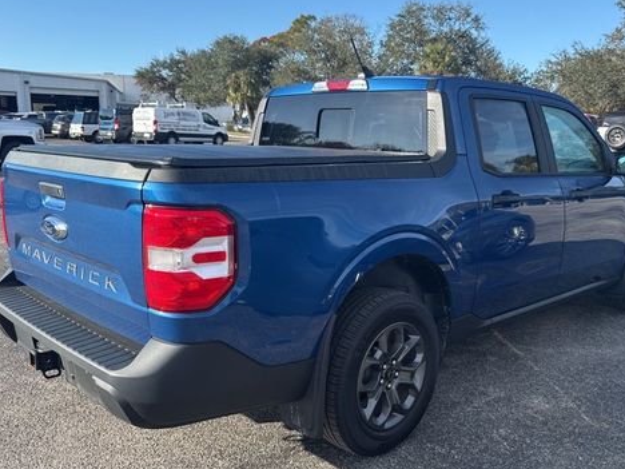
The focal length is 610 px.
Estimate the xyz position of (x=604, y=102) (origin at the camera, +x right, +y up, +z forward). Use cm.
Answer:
(1683, 762, 3474)

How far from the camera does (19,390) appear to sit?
3612 mm

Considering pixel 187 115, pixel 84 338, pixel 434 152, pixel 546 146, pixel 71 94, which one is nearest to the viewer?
pixel 84 338

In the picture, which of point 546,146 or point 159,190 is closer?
point 159,190

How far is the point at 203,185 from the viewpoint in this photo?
2.19 metres

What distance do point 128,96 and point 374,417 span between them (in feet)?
233

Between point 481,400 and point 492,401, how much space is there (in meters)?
0.06

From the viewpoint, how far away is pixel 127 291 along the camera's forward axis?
2.38 meters

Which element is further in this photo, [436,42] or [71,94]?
[71,94]

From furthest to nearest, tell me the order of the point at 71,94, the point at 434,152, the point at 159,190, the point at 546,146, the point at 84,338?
the point at 71,94, the point at 546,146, the point at 434,152, the point at 84,338, the point at 159,190

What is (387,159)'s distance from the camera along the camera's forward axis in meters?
2.91

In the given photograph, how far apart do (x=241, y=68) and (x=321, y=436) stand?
5397 cm

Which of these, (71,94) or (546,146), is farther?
(71,94)

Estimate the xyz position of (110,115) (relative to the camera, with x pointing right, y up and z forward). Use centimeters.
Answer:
(-994, 584, 3049)

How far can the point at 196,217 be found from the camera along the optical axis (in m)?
2.16

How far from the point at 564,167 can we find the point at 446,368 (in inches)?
61.6

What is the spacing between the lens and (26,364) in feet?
13.1

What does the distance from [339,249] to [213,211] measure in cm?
62

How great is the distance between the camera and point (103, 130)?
99.2 ft

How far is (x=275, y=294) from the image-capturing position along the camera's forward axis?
7.79ft

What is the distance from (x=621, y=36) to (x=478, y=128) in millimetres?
35930

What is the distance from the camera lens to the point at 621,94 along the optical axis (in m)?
33.8

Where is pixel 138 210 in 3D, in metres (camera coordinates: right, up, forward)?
(-0.63, 0.09, 2.25)
